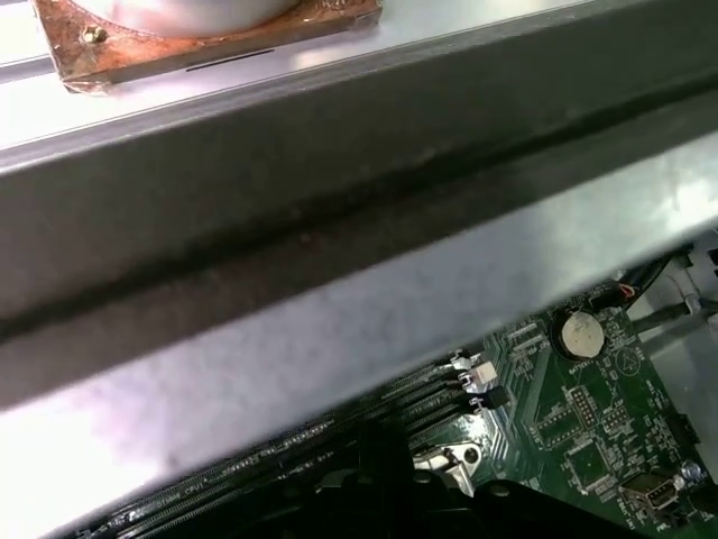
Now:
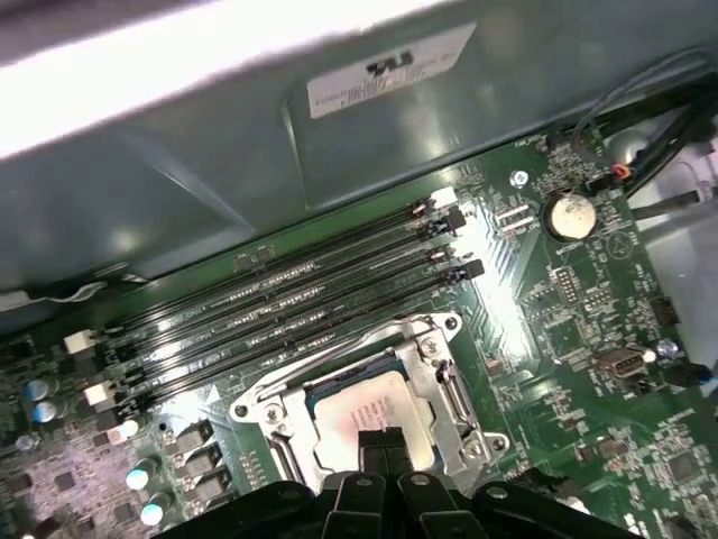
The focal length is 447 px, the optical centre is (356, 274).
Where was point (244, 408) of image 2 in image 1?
out of view
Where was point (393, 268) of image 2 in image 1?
[409, 398]
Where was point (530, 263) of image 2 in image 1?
[544, 384]
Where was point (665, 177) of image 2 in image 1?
[653, 290]
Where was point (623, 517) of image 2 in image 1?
out of view
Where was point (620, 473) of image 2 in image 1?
out of view
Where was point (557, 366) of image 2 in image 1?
[584, 497]
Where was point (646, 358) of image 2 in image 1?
[677, 485]
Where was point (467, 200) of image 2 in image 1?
hidden
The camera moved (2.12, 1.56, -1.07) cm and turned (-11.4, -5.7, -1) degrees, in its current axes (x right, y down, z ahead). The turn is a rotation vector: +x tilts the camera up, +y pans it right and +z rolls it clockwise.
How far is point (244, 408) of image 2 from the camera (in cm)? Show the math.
Match in image 1: out of view, so can't triangulate
Estimated depth: about 18.2 cm
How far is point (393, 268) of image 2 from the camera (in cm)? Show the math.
Match in image 1: (409, 398)
Lens distortion: small
Corrected for the turn = (409, 398) rotated by (11.4, 5.7, 1) degrees = (451, 309)
Parallax in x = 451 - 393 = 58 px
Pixels from centre = 451 - 356 = 95 px
Depth = (focal length * move right - pixels from centre * move ahead) / parallax = (447 * 2.12 - 95 * (-1.07)) / 58 = (947.64 - (-101.65)) / 58 = 1049.29 / 58 = 18.1 cm
